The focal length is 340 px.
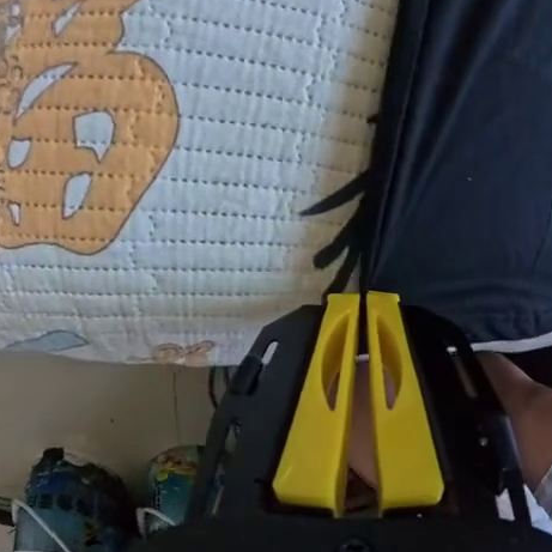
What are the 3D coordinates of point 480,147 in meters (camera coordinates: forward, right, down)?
(0.165, 0.117, -0.079)

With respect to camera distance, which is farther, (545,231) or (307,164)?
(545,231)

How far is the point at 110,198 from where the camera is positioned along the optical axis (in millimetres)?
143

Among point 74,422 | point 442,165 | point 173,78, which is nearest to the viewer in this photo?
point 173,78

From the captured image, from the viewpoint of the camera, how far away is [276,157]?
0.501ft

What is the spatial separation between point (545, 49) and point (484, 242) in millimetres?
144

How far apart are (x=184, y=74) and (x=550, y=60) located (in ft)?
0.735

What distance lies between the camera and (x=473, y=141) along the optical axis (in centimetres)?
16.3

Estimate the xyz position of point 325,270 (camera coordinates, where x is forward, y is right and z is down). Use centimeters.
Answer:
(18.2, 2.6, -0.3)

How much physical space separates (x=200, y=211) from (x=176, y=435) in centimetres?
86.7

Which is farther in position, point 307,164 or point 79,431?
point 79,431

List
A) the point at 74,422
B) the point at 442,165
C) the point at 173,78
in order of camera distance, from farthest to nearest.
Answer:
the point at 74,422, the point at 442,165, the point at 173,78

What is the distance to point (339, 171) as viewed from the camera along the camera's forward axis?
0.526 ft

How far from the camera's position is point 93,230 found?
14.6cm

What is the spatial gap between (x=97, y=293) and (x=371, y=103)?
163mm

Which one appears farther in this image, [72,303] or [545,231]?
[545,231]

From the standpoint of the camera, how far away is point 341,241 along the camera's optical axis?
0.577 feet

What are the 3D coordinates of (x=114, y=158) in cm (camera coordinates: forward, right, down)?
(13.7, -7.2, -5.0)

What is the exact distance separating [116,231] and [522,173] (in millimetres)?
242

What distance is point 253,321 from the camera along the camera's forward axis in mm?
190

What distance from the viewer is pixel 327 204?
166mm

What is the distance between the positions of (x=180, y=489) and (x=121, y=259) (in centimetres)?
84.7

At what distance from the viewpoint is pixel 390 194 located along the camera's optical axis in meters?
0.159
